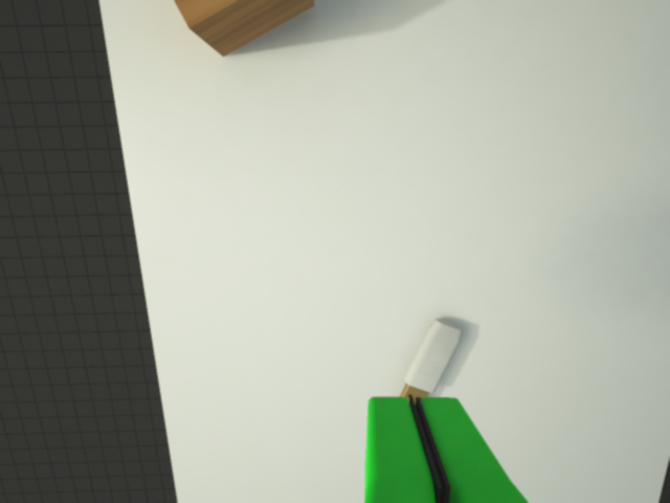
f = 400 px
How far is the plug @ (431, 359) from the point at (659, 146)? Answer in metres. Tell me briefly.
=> roughly 0.145 meters
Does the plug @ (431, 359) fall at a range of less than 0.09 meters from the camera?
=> no
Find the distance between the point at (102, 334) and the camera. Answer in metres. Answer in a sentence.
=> The camera is 0.204 meters from the point at (102, 334).
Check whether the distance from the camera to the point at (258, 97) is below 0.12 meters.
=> no
